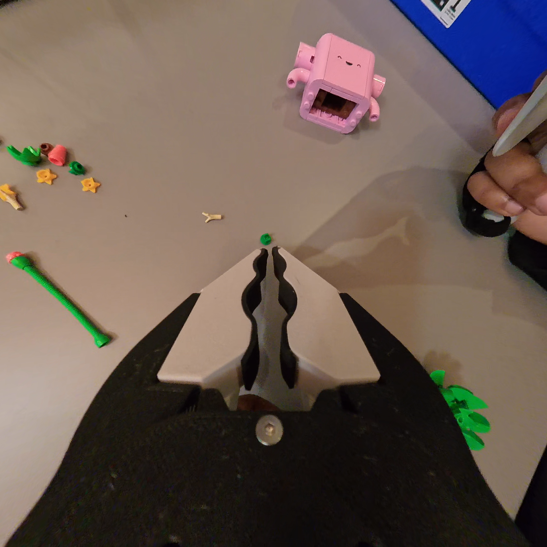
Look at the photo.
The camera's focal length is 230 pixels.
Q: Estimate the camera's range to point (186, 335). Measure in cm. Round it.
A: Roughly 8 cm from the viewpoint.
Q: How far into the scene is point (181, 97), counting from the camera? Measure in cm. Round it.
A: Estimated at 17 cm.
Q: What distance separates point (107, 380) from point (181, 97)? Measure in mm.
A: I get 196 mm.
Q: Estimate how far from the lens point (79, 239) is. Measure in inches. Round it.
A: It's roughly 6 in from the lens.
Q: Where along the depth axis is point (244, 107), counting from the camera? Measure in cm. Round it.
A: Depth: 18 cm.
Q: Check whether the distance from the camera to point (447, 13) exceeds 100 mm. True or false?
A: true
